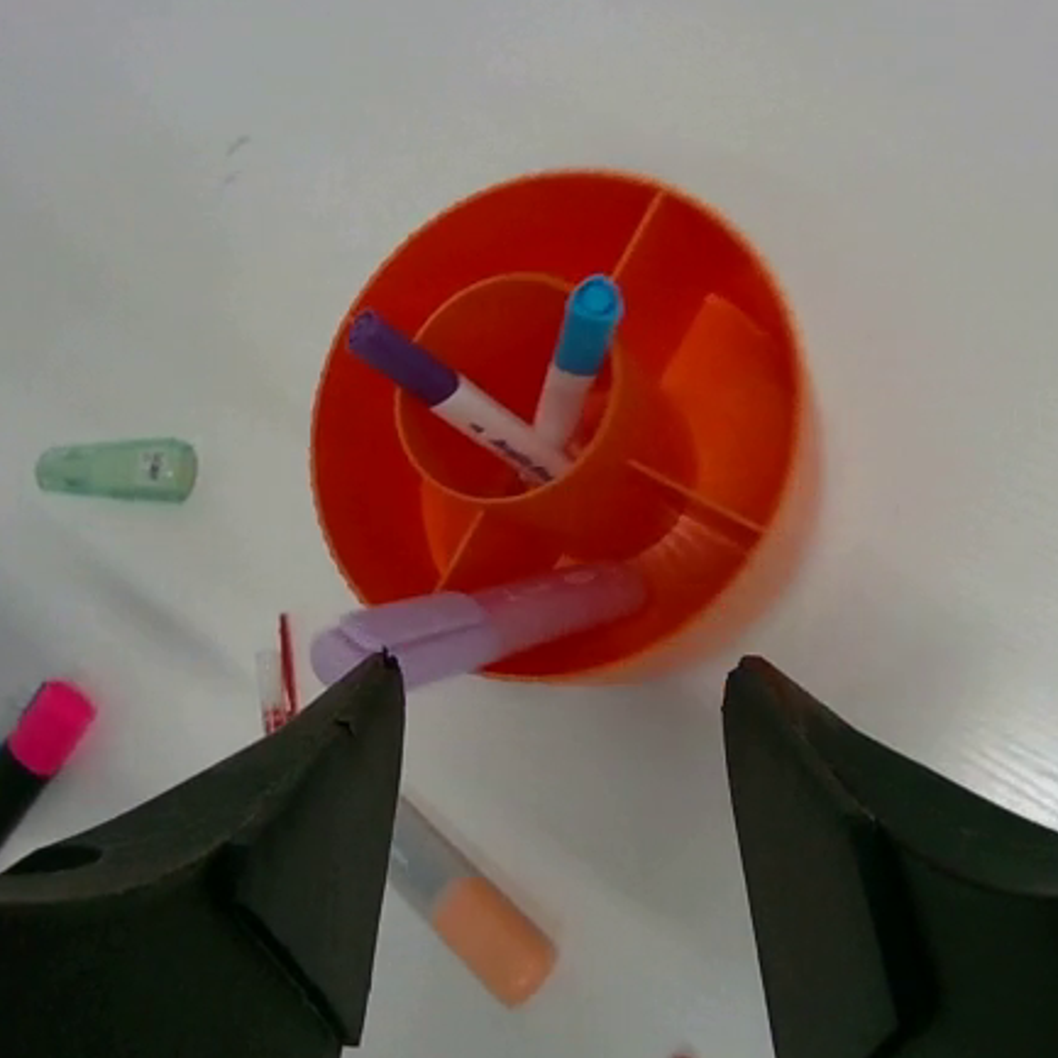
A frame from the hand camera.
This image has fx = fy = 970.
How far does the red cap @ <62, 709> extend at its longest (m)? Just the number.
0.038
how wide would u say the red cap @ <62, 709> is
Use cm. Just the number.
2.6
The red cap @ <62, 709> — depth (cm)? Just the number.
40.9
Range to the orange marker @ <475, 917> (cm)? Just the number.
33.2
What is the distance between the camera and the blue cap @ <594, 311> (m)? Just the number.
0.219
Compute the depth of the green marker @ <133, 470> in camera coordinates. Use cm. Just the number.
41.9
